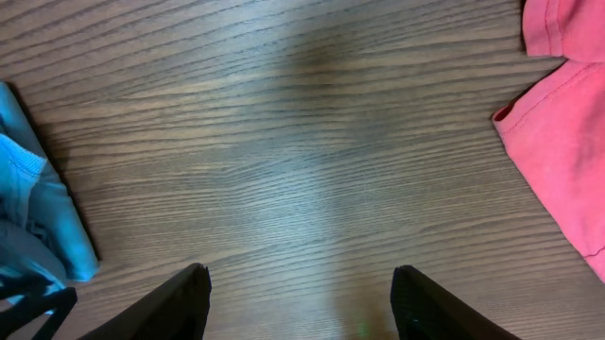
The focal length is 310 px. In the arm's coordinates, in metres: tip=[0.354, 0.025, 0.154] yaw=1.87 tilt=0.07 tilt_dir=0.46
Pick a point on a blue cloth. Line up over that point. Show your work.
Blue cloth: pixel (53, 218)
Going straight down, the gripper lands at: (298, 114)
Gap right in the image ≈ -0.212 m
Gap up in the image ≈ -0.087 m
Image right, in the arm's axes = (cos(yaw), sin(yaw)) = (cos(1.87), sin(1.87)) = (-0.295, 0.956)
Image up, in the arm's axes = (-sin(yaw), cos(yaw)) = (-0.956, -0.295)
Move = gap right × image right + gap up × image up = -0.212 × (-0.295, 0.956) + (-0.087) × (-0.956, -0.295) = (0.146, -0.177) m
Goal = tip + move = (0.354, 0.025) + (0.146, -0.177) = (0.500, -0.152) m
Distance to move = √(0.146² + (-0.177)²) = 0.229 m
Already lined up (within 0.02 m)? 0.229 ≥ 0.02, so no
